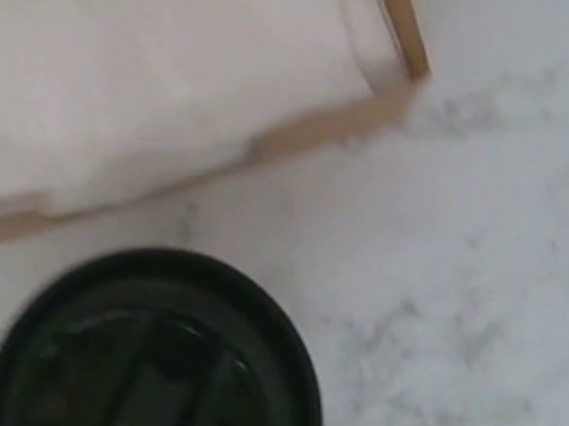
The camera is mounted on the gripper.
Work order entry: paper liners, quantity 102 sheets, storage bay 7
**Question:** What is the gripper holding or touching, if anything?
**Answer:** No gripper fingers can be seen, so it isn't clear that anything is being held.

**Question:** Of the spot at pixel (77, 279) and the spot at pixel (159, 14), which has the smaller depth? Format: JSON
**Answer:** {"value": "spot at pixel (77, 279)"}

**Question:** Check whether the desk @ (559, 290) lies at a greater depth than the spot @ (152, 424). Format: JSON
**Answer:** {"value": true}

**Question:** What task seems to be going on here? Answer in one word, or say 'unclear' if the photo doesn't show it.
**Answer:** Unclear

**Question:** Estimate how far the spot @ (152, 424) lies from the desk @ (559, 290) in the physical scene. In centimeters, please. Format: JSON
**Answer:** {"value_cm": 19.3}

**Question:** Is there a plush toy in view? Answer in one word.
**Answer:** No

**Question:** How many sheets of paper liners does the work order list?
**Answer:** 102 sheets

